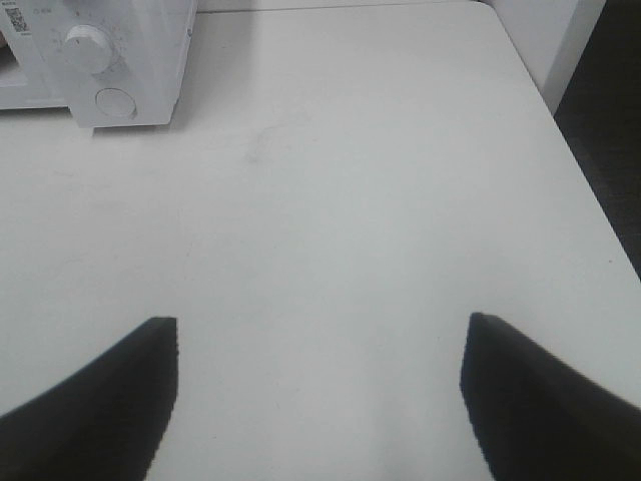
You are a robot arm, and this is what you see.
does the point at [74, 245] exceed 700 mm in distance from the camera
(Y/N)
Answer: N
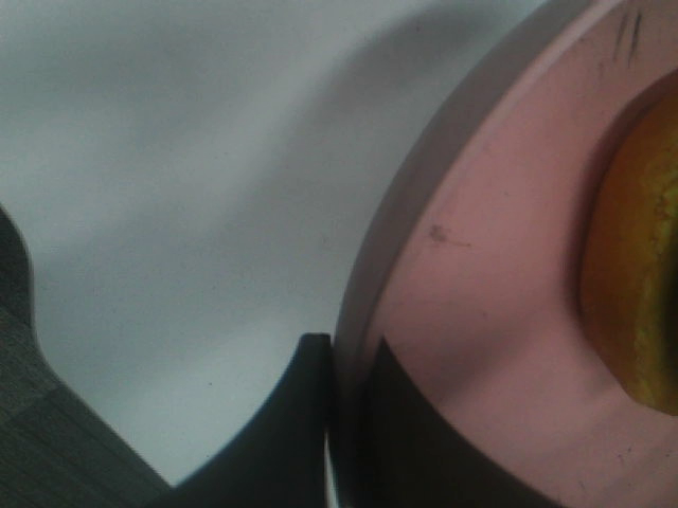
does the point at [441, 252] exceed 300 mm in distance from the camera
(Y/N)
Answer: N
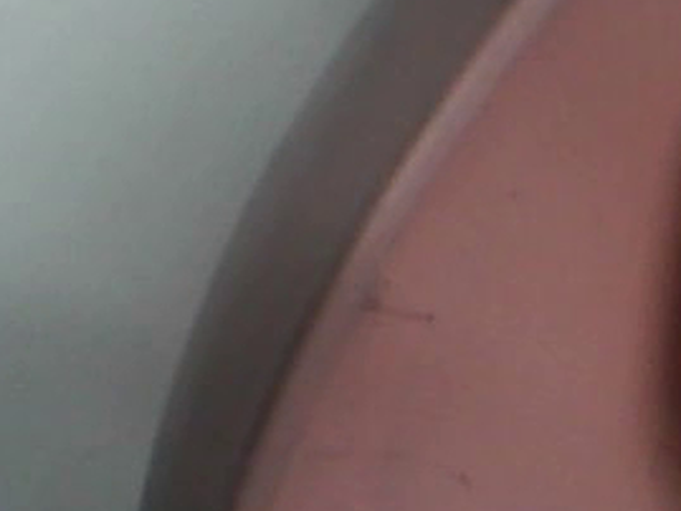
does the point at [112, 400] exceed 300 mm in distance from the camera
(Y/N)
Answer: N
